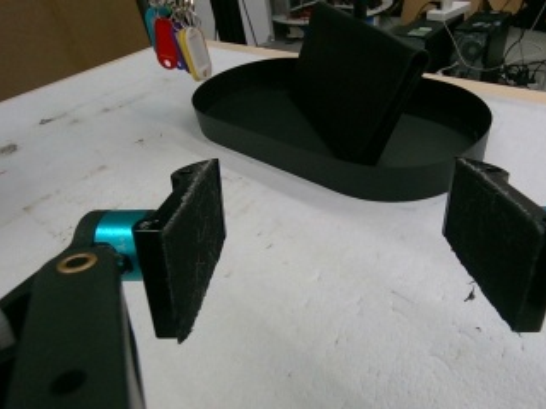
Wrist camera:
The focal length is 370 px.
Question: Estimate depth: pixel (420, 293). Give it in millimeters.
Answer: I'd estimate 196 mm.

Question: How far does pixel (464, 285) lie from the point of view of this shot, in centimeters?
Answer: That's 19.5 cm.

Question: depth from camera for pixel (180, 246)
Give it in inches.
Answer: Roughly 3.3 in.

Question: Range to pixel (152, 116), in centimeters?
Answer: It's 44.1 cm away.

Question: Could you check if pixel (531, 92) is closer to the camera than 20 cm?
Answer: No.

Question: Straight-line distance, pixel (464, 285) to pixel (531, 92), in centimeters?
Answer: Straight line: 27.0 cm.

